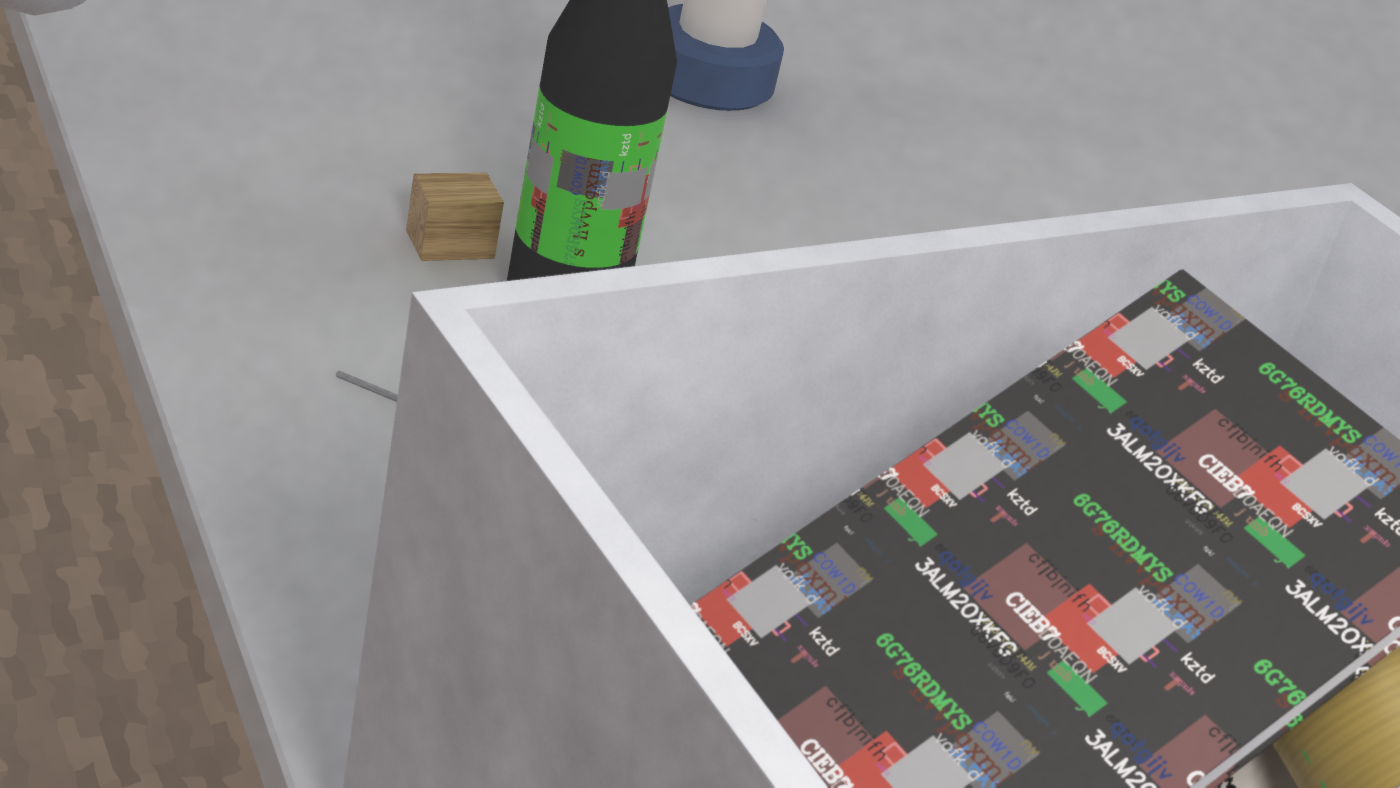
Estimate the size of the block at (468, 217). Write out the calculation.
True size ≈ 4.6 cm
Endpoints: (408, 217), (501, 217)
Size in the image = 501 − 408 = 93 px
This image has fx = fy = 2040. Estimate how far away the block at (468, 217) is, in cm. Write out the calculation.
Distance = focal length × true size ÷ size in the image = 2040 × 4.6 ÷ 93 = 100.9 cm
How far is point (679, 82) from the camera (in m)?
1.21
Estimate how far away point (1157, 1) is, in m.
1.52
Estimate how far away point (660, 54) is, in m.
0.91
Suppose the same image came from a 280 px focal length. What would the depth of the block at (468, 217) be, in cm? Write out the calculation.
Distance = focal length × true size ÷ size in the image = 280 × 4.6 ÷ 93 = 13.8 cm
